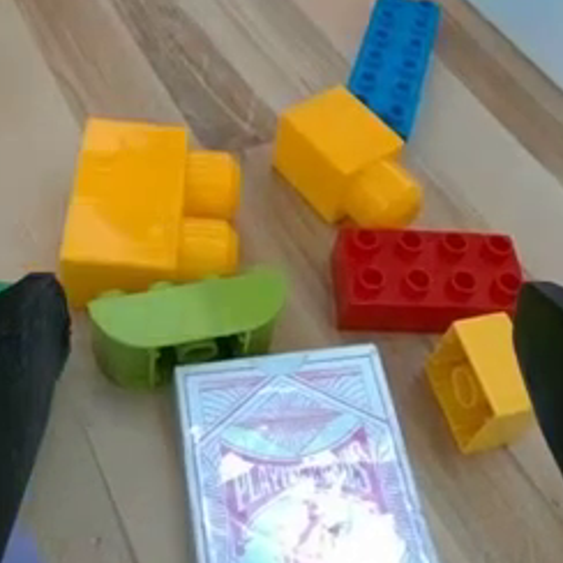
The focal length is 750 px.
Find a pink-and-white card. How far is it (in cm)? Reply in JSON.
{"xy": [305, 508], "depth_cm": 21.0}
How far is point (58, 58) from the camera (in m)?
0.35
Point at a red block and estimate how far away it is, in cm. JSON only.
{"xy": [418, 280], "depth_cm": 26.0}
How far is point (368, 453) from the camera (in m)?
0.22
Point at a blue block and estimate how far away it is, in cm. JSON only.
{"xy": [388, 74], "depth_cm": 34.0}
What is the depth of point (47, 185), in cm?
29.8
